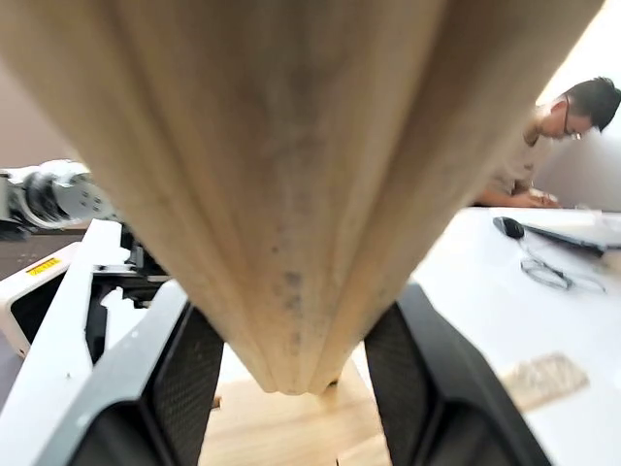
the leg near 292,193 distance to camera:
5.0 centimetres
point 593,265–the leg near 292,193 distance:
99.4 centimetres
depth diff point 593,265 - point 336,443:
43.7 centimetres
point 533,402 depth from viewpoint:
39.1 centimetres
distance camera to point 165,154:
4.7 centimetres
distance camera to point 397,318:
6.5 centimetres
